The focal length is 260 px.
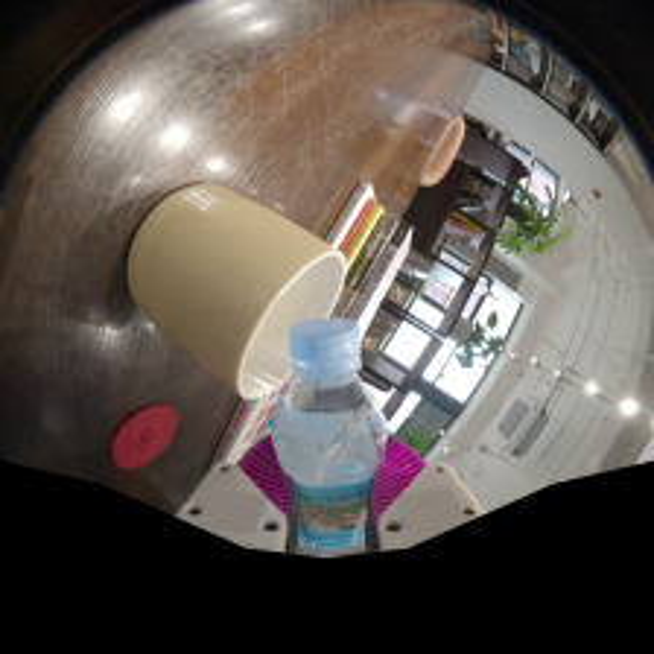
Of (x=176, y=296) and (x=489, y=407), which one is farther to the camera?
(x=489, y=407)

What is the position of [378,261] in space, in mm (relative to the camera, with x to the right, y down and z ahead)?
(73, -94, 356)

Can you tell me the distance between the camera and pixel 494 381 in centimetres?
494.5

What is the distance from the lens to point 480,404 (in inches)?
199.44

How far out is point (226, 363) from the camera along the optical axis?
0.280 ft

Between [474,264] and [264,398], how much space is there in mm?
1615

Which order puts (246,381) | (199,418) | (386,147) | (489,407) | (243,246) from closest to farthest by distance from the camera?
1. (243,246)
2. (246,381)
3. (199,418)
4. (386,147)
5. (489,407)

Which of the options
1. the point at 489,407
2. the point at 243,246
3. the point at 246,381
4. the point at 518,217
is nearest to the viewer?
the point at 243,246

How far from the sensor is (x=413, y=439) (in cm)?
168.5

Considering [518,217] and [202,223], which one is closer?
[202,223]

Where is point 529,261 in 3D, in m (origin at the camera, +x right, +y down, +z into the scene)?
(4.482, -1.440, 4.156)

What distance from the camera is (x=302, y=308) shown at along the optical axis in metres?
0.141

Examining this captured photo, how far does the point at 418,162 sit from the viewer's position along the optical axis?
478mm

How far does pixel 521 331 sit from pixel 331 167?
6.440 meters

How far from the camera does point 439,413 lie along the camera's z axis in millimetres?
5712

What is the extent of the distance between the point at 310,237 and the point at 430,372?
6.250 m

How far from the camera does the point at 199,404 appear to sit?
0.246 metres

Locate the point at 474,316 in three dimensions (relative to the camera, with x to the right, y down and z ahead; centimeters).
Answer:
(352.4, -22.8, 542.1)

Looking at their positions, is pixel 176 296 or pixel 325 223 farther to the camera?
pixel 325 223

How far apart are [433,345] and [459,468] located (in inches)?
199.97

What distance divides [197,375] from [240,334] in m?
0.170

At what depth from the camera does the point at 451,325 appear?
139.7 centimetres

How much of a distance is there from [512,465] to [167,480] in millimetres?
5771
